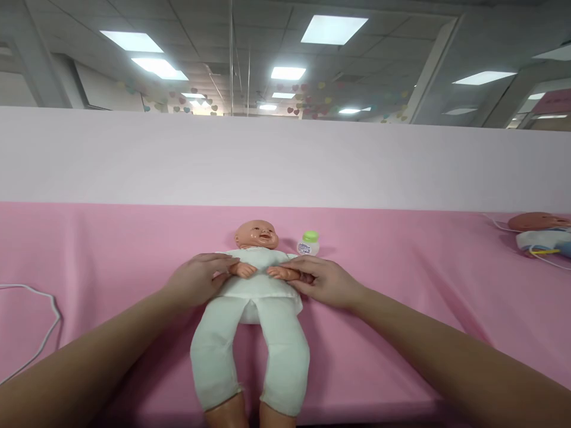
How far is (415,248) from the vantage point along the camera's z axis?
25.91 inches

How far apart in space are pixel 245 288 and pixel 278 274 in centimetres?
6.8

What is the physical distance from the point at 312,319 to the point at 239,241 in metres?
0.258

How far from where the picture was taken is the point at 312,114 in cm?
209.9

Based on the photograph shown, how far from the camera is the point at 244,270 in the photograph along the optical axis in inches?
13.99

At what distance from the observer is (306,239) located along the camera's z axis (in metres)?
0.518

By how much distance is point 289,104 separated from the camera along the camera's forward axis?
15.034 feet

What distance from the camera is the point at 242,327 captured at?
1.049 ft

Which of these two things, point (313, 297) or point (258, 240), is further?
point (258, 240)

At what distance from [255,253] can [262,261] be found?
39mm

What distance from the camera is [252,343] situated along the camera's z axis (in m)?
0.303

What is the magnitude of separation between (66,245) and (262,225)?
23.30 inches

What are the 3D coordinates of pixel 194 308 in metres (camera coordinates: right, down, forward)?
(-0.145, 0.201, 0.284)

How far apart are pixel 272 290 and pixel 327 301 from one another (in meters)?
0.092

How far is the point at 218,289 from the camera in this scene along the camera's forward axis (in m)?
0.337

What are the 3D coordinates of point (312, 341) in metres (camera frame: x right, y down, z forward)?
(0.041, 0.278, 0.324)

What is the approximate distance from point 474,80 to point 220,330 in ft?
9.816

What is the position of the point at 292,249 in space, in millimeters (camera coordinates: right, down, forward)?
(16, 140, 567)

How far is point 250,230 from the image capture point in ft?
1.562
